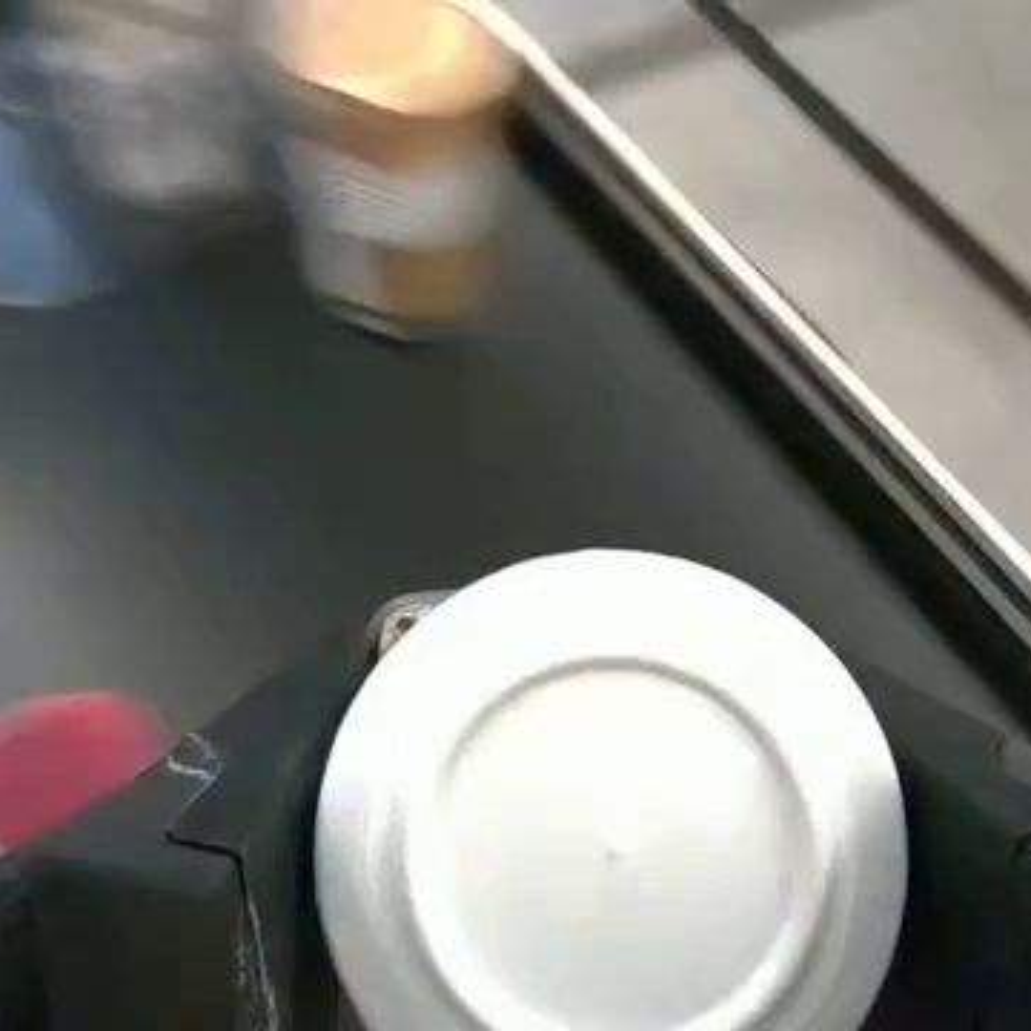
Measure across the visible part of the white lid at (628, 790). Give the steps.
Physical span ≈ 4.5 cm
Edge pixels: (322, 790), (897, 790)
Span in the image = 897 − 322 = 575 px
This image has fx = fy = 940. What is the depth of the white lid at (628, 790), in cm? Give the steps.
Distance from the camera = focal length × physical span ÷ span in the image = 940 × 4.5 ÷ 575 = 7.4 cm
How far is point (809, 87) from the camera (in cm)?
153.9
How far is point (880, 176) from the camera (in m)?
1.44
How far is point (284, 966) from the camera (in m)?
0.07
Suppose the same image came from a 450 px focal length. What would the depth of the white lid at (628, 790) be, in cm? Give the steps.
Distance from the camera = focal length × physical span ÷ span in the image = 450 × 4.5 ÷ 575 = 3.5 cm
